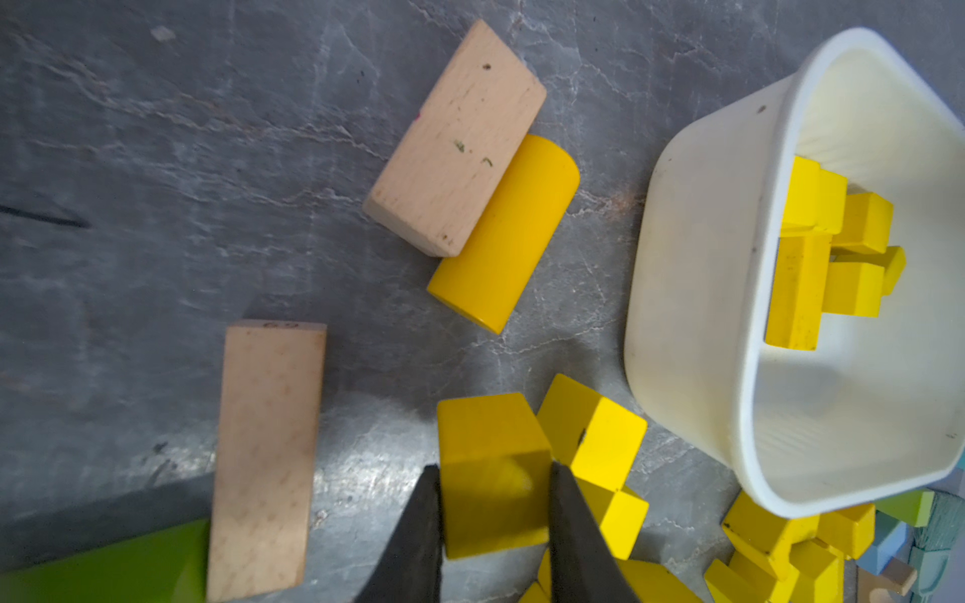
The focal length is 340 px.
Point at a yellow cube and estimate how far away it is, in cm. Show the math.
Pixel: (494, 446)
Opposite edges: (440, 479), (549, 471)
Span in the image = sqrt((549 - 440)**2 + (479 - 471)**2) = 109 px
True span ~ 2.7 cm
Depth = focal length * true span / span in the image = 340 * 2.7 / 109 = 8.4 cm
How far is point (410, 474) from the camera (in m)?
0.132
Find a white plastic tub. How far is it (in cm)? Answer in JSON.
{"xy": [836, 425], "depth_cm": 21.7}
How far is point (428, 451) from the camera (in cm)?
13.4
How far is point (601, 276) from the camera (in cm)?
16.2
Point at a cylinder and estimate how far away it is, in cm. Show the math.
Pixel: (480, 279)
Opposite edges: (461, 314), (555, 144)
Span in the image = sqrt((555 - 461)**2 + (314 - 144)**2) = 194 px
True span ~ 6.1 cm
Depth = focal length * true span / span in the image = 340 * 6.1 / 194 = 10.7 cm
